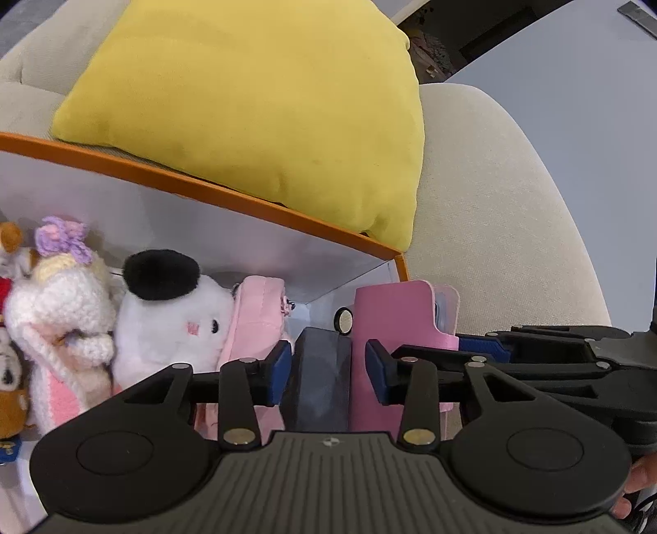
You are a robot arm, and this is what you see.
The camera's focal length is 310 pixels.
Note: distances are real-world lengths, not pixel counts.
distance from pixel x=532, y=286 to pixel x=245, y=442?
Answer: 35.3 centimetres
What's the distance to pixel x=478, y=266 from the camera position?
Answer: 35.5 centimetres
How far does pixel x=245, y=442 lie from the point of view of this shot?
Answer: 6.0 centimetres
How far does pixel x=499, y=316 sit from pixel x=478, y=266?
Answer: 7.0 centimetres
